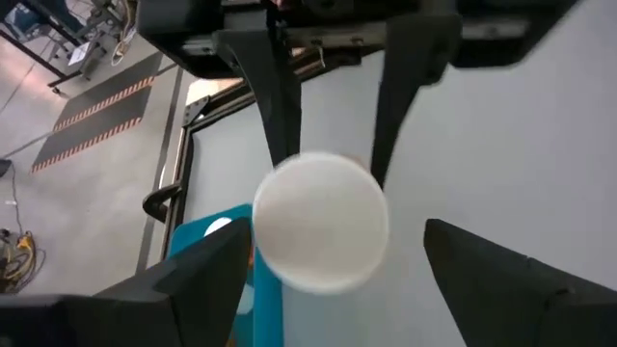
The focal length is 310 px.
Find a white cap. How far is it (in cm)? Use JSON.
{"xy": [323, 222], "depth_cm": 9.7}
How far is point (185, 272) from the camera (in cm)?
6.7
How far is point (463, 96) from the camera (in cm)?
38.8
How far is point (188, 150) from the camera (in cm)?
56.6
